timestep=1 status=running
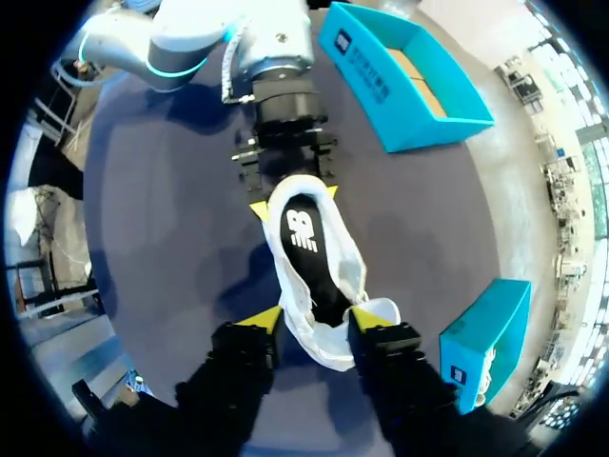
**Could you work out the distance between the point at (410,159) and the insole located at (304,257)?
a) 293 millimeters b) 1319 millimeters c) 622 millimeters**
a)

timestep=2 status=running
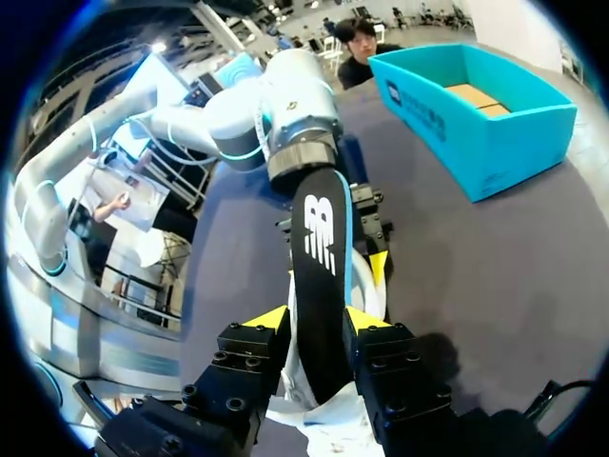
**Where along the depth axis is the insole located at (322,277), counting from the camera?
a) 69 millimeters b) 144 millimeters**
b)

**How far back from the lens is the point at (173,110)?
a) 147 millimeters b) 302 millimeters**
b)

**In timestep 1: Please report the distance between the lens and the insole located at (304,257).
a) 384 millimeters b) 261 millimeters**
b)

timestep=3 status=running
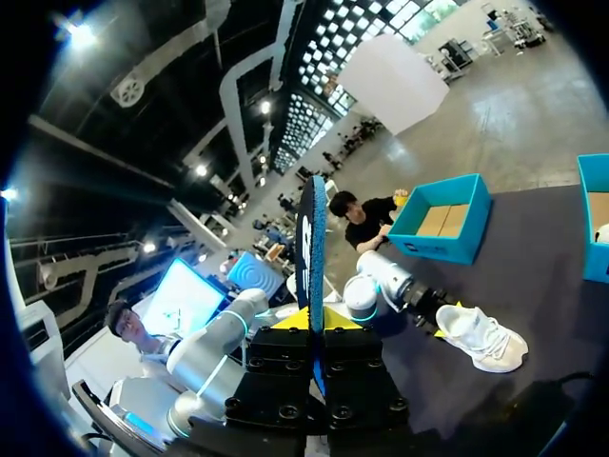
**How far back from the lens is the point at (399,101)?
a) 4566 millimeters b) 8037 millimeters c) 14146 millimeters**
a)

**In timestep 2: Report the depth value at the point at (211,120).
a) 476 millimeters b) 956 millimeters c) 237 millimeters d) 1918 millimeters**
c)

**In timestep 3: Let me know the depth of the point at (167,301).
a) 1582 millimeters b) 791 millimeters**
a)

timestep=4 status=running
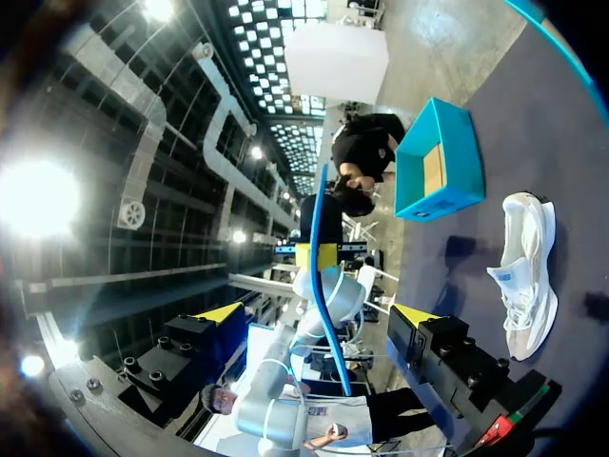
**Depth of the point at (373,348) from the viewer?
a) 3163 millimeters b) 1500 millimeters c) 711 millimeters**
a)

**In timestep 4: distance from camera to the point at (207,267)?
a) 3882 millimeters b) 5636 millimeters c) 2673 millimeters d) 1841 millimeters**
b)

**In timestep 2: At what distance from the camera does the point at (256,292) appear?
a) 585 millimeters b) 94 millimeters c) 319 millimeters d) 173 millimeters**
c)

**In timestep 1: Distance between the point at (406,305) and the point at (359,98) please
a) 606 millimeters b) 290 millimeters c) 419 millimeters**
c)

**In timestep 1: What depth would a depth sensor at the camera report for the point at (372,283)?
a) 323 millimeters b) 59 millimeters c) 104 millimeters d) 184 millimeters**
a)

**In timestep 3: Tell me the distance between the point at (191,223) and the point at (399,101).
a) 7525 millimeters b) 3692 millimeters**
a)

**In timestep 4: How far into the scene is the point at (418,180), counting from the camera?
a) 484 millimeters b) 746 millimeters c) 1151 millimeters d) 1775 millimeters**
b)

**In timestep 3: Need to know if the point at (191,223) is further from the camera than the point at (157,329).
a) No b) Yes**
b)

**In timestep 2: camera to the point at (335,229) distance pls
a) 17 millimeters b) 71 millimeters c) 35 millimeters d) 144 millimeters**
d)

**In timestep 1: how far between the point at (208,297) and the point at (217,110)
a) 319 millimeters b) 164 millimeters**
a)

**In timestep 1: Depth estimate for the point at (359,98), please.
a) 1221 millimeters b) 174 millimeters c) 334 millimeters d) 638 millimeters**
c)

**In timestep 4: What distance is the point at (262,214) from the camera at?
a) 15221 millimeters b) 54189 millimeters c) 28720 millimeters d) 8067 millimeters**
d)

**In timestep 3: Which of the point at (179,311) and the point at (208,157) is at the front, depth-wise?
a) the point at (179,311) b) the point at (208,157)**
a)

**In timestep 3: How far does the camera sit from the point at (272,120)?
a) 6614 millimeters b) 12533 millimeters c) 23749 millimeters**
a)

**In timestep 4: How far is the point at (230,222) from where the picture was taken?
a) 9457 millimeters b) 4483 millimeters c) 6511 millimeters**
c)

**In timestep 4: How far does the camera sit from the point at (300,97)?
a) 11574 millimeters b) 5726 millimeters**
b)

